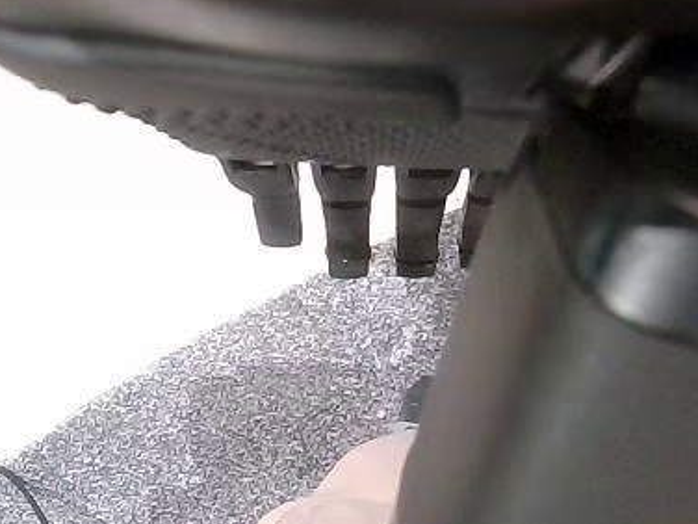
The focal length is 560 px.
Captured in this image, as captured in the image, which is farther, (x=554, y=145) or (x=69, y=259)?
(x=69, y=259)

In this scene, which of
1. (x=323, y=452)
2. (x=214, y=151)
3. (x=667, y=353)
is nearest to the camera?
(x=667, y=353)

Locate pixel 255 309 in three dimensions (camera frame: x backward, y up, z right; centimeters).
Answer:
(-51.2, -4.3, -8.5)

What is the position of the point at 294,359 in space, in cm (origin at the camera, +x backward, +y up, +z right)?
(-50.2, -8.8, -4.9)

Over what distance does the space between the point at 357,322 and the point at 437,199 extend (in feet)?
1.11

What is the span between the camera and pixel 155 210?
1.759 feet

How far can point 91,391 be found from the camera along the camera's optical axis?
1.703 ft

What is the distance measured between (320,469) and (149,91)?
1.529 feet

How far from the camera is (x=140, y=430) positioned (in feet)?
1.67

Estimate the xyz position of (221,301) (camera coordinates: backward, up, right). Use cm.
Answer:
(-51.7, -3.7, -11.6)

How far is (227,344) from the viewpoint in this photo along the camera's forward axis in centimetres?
51.1

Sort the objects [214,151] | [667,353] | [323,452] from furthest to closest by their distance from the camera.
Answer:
[323,452] → [214,151] → [667,353]

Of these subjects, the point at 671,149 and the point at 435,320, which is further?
the point at 435,320

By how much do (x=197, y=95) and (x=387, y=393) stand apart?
1.471 ft

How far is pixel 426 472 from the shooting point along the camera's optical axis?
7.4 centimetres

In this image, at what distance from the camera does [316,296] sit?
1.666 ft

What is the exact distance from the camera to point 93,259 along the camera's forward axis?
1.761 ft

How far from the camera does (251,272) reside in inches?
20.37

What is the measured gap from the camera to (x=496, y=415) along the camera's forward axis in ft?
0.20

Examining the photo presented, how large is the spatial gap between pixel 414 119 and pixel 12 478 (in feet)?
1.93

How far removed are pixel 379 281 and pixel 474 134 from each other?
43.5cm

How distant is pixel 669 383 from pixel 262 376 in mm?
474

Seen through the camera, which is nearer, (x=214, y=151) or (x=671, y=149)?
(x=671, y=149)
